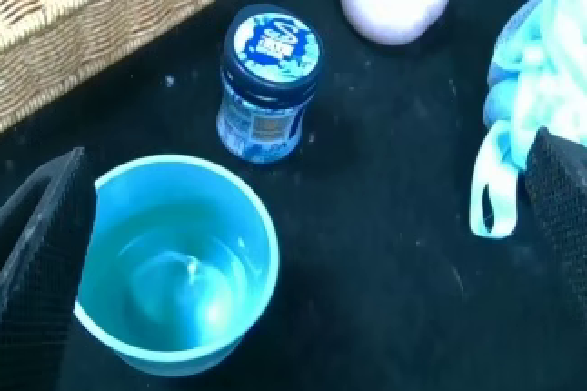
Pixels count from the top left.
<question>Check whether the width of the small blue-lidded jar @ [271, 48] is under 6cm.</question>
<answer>yes</answer>
